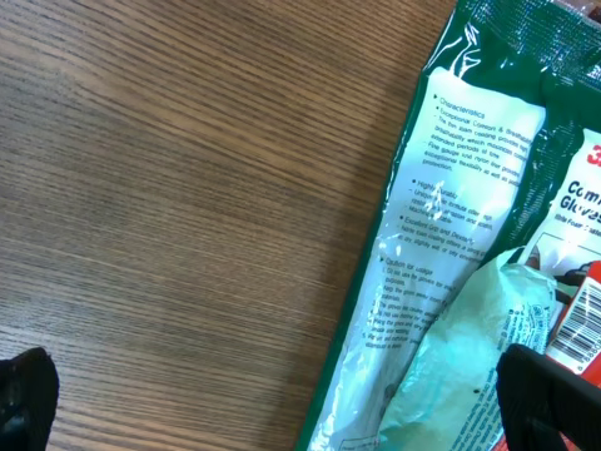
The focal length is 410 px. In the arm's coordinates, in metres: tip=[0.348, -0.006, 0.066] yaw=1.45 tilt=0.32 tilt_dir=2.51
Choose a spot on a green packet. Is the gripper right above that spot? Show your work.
Green packet: pixel (481, 173)
Going straight down, the gripper lands at: (254, 273)
Gap right in the picture ≈ 0.090 m
Gap up in the picture ≈ 0.043 m
Picture right, in the arm's axes = (cos(yaw), sin(yaw)) = (cos(1.45), sin(1.45)) = (0.121, 0.993)
Picture up, in the arm's axes = (-sin(yaw), cos(yaw)) = (-0.993, 0.121)
Move = gap right × picture right + gap up × picture up = 0.090 × (0.121, 0.993) + 0.043 × (-0.993, 0.121) = (-0.032, 0.095) m
Target = tip + move = (0.348, -0.006) + (-0.032, 0.095) = (0.316, 0.089) m
Distance to move = √((-0.032)² + 0.095²) = 0.100 m
Lined up (within 0.02 m)? 0.100 ≥ 0.02, so no
